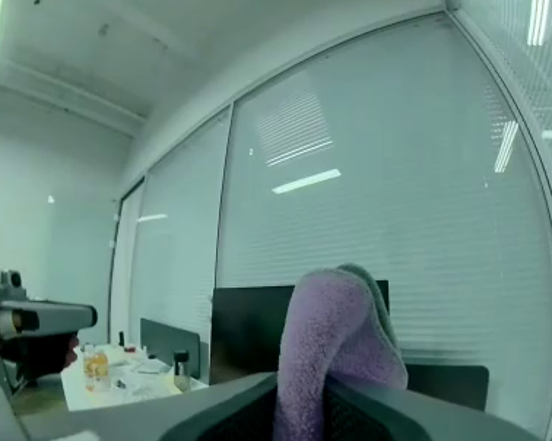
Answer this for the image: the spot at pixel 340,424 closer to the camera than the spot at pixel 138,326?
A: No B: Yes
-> B
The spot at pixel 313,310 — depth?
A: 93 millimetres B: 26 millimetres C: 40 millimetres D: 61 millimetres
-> A
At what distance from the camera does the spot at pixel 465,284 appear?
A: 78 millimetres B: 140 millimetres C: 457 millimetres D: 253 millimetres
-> C
